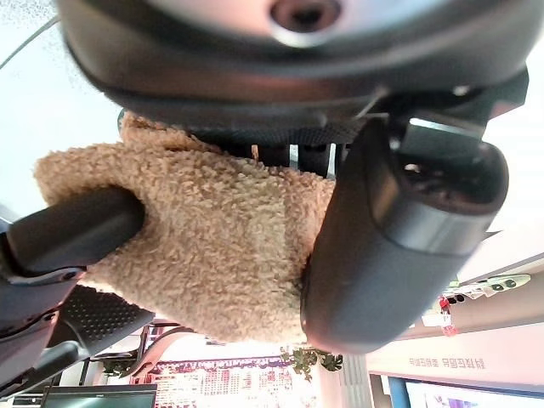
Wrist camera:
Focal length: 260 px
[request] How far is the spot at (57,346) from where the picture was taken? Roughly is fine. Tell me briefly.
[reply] It's 16 cm away.
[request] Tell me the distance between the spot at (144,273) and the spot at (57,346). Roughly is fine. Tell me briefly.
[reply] 13 cm
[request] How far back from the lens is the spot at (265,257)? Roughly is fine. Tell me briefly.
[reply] It's about 9 cm away.
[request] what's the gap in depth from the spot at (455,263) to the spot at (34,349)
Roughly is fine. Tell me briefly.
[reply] 5 cm, approximately.
